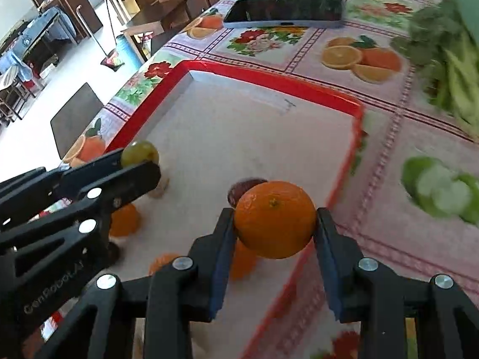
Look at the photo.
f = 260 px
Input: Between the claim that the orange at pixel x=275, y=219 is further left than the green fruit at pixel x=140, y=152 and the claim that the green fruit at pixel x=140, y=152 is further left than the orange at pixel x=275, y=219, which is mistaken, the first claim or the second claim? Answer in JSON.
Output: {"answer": "the first claim"}
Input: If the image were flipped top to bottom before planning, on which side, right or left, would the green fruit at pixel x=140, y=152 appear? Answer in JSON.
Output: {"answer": "left"}
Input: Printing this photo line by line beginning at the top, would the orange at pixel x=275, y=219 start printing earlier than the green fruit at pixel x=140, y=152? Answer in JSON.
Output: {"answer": "no"}
